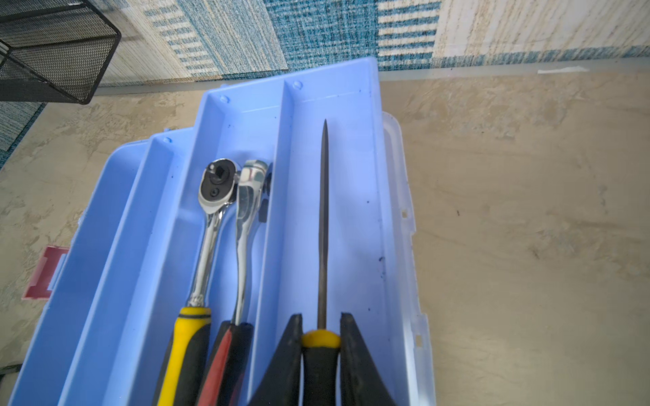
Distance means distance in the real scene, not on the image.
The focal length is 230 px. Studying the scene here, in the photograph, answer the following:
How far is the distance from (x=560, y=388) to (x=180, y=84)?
603 mm

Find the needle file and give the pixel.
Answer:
(324, 217)

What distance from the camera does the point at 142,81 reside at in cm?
46.5

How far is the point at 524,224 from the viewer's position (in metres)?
0.201

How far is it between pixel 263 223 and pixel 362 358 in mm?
89

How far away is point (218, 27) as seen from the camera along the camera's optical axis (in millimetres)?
334

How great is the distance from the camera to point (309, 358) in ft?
0.295

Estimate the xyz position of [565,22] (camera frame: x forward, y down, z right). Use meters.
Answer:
(0.239, -0.174, 0.255)

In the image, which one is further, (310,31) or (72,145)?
(72,145)

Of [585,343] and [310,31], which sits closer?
[585,343]

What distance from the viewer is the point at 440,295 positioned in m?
0.198

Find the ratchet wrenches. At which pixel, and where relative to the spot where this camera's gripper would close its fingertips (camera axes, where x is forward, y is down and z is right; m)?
(215,183), offset (0.047, -0.060, -0.064)

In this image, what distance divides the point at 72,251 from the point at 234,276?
21.6cm

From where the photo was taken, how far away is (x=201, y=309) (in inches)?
4.67

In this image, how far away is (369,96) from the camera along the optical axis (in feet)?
0.503

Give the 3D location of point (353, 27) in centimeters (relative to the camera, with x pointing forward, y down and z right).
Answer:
(29.2, -20.6, 4.1)

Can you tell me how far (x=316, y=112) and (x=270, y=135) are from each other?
3.6 centimetres

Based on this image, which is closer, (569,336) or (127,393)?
(127,393)

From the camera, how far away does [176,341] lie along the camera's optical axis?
11.1 cm
